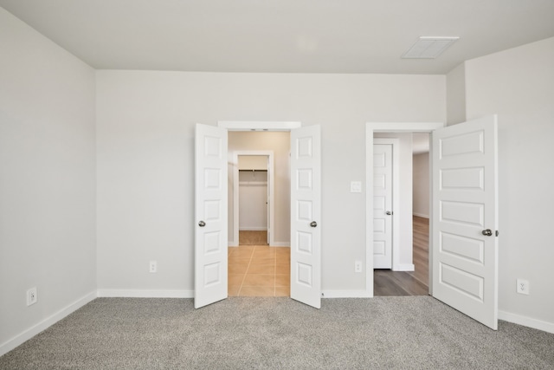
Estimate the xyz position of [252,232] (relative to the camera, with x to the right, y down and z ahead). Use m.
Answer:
(-0.72, 1.38, 7.14)

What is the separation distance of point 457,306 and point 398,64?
276 cm

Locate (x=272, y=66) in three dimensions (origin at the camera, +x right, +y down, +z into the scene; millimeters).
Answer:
(-56, -1397, 2896)

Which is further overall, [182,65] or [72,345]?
[182,65]

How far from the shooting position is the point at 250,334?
2244 millimetres

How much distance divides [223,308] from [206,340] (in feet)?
1.88

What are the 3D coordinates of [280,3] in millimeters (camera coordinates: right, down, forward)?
(23, -1398, 1891)

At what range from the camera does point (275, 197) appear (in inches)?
217

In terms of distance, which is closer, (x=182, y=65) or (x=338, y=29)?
(x=338, y=29)

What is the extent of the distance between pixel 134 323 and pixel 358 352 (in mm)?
2104

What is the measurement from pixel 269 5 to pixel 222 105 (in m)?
1.36

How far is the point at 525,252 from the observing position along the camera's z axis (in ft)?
8.07

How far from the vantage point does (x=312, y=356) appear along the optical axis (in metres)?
1.95

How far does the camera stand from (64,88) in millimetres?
2562

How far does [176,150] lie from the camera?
3.03 meters

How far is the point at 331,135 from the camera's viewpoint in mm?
3066

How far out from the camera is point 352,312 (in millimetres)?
2652

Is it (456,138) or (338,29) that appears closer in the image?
(338,29)

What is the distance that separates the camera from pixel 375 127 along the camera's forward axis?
3068 millimetres

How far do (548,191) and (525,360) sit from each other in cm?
154

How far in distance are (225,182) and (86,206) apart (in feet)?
5.28
